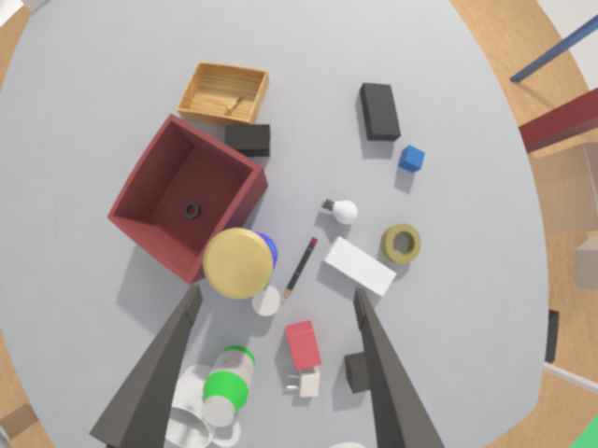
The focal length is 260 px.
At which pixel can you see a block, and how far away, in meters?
(303, 344), 0.275 meters

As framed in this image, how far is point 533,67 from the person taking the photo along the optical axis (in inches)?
44.40

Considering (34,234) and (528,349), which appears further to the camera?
(528,349)

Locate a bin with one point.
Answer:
(180, 184)

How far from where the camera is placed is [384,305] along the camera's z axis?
32.0cm

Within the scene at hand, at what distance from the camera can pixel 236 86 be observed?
32.3 centimetres

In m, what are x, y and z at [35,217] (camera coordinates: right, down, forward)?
(-0.475, -0.011, 0.295)

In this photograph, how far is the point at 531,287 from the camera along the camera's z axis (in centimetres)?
33.6

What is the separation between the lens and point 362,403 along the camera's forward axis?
310mm

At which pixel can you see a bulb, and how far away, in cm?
(341, 210), 29.8 cm

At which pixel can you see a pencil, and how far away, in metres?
(301, 266), 0.310 metres

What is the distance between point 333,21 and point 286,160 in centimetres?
27.4

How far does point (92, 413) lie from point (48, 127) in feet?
1.804

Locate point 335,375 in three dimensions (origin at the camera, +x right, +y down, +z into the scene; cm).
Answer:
(5.0, 20.8, 31.1)

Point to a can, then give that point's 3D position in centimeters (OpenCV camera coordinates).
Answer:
(239, 262), at (-4.3, 2.8, 18.2)

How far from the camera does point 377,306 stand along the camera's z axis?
1.047 feet

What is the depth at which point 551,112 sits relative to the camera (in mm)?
731

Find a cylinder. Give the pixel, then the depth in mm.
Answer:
[266,301], 285 mm

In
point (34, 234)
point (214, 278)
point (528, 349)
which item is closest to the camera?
point (214, 278)

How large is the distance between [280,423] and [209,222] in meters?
0.307

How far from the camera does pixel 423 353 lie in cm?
31.9

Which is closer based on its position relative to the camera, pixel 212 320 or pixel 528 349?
pixel 212 320

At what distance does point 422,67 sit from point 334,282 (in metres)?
0.375
